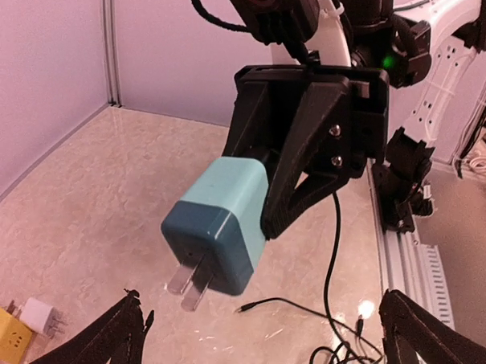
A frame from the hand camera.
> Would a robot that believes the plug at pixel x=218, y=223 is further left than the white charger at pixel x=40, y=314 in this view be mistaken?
yes
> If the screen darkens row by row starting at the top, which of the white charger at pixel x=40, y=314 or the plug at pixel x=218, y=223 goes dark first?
the plug
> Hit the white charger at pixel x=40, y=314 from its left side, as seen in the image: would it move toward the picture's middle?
yes
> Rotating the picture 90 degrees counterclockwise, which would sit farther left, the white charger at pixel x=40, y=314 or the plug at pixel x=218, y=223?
the plug
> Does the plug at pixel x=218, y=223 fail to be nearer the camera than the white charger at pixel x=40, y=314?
no
